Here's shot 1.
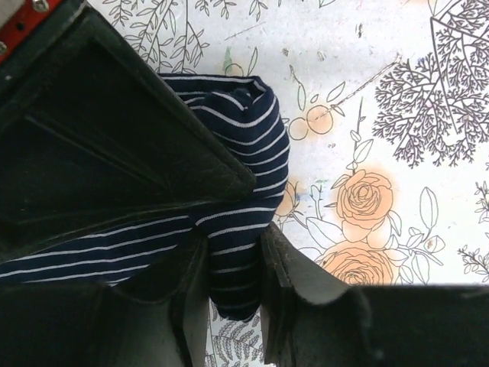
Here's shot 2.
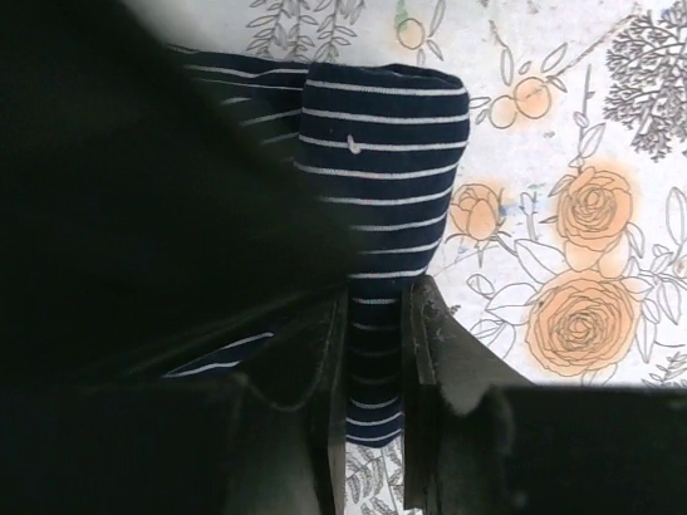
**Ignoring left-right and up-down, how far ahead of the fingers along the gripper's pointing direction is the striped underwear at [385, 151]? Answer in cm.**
1 cm.

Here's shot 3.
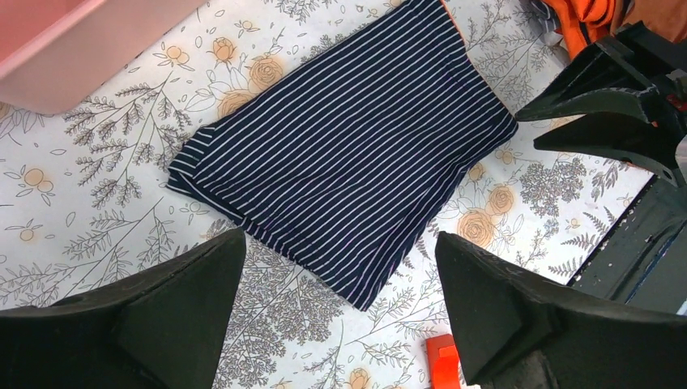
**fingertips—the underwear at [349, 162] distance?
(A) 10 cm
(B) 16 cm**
B

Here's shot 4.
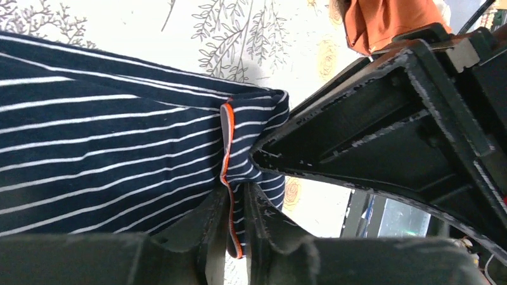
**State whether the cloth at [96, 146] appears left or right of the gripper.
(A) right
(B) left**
B

